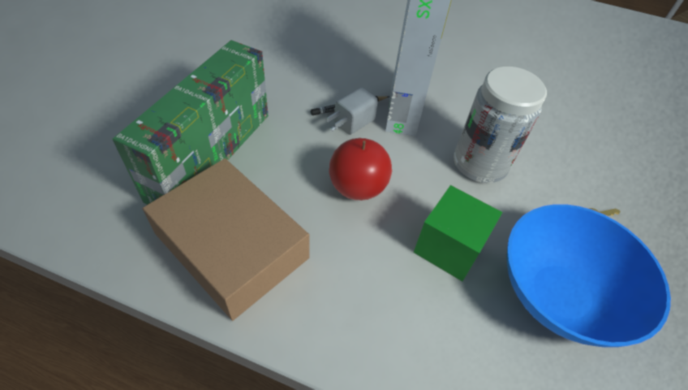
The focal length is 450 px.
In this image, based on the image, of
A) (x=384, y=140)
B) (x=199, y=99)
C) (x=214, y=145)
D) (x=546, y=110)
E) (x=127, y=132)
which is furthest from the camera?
(x=546, y=110)

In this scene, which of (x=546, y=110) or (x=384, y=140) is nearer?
(x=384, y=140)

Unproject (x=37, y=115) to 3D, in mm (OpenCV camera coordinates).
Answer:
(-357, -92, 519)

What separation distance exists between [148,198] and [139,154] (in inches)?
2.88

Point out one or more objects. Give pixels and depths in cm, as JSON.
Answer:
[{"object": "bowl", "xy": [586, 276], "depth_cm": 42.7}, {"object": "box", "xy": [195, 122], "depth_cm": 41.3}, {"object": "jar", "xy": [499, 123], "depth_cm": 42.6}, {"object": "block", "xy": [456, 231], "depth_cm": 39.0}]

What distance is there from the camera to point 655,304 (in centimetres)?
37.5

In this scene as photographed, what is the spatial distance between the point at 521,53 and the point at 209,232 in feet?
1.725

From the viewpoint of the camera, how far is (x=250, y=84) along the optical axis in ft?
1.554

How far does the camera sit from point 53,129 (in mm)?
507

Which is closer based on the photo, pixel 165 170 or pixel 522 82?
pixel 165 170

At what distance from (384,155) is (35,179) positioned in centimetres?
36.2

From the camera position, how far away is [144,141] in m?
0.380

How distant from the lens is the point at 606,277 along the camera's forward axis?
42.0 cm

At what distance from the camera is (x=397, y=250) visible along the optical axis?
0.437m

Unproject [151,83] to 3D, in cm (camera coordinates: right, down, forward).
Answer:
(-24.5, -14.2, 56.6)

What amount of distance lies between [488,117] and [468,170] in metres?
0.075

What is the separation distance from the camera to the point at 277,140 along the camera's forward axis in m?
0.518

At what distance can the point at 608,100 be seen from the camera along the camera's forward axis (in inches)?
23.74
